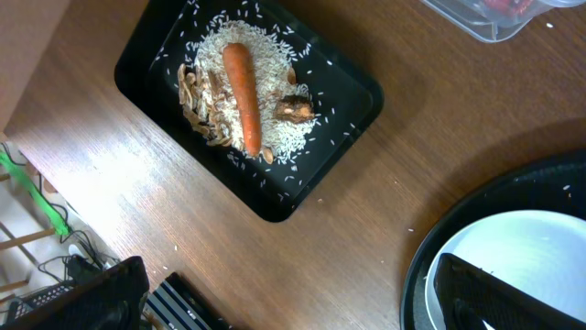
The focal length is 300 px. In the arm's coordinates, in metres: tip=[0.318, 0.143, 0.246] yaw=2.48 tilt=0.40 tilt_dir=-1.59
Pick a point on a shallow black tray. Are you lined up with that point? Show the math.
Shallow black tray: at (156, 53)
Spot straight below the gripper: (348, 165)
Offset right in the picture: about -0.243 m
Offset up in the picture: about 0.133 m
Picture right, in the arm's axes = (cos(yaw), sin(yaw)) = (cos(2.48), sin(2.48)) = (-0.789, 0.614)
Picture up, in the arm's axes = (-sin(yaw), cos(yaw)) = (-0.614, -0.789)
Move = offset right * picture right + offset up * picture up = -0.243 * (-0.789, 0.614) + 0.133 * (-0.614, -0.789) = (0.110, -0.254) m
New position = tip + move = (0.318, 0.143) + (0.110, -0.254) = (0.428, -0.111) m
Length of the move = sqrt(0.110^2 + (-0.254)^2) = 0.277 m
Lined up (within 0.02 m)? 0.277 >= 0.02, so no
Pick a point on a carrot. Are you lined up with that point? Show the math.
Carrot: at (236, 58)
Spot straight below the gripper: (348, 165)
Offset right in the picture: about -0.120 m
Offset up in the picture: about 0.116 m
Picture right, in the arm's axes = (cos(yaw), sin(yaw)) = (cos(2.48), sin(2.48)) = (-0.789, 0.614)
Picture up, in the arm's axes = (-sin(yaw), cos(yaw)) = (-0.614, -0.789)
Move = offset right * picture right + offset up * picture up = -0.120 * (-0.789, 0.614) + 0.116 * (-0.614, -0.789) = (0.023, -0.165) m
New position = tip + move = (0.318, 0.143) + (0.023, -0.165) = (0.341, -0.022) m
Length of the move = sqrt(0.023^2 + (-0.165)^2) = 0.167 m
Lined up (within 0.02 m)? 0.167 >= 0.02, so no
